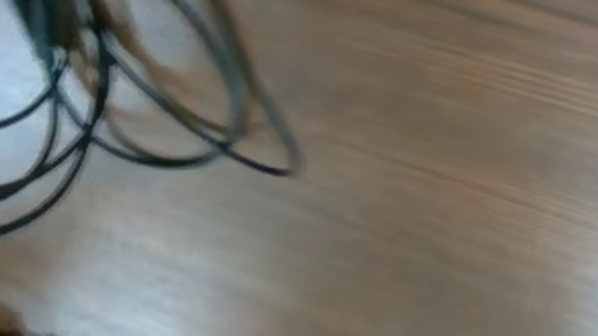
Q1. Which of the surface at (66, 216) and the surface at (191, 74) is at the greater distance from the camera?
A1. surface at (66, 216)

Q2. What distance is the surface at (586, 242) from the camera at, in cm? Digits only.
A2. 25.2

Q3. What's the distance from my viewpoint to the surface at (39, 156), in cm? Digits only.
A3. 37.4

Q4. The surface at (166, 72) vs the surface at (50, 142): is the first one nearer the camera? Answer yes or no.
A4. Yes

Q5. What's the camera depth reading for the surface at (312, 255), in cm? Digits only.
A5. 32.0

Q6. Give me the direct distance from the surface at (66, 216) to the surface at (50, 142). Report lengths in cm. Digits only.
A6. 5.0

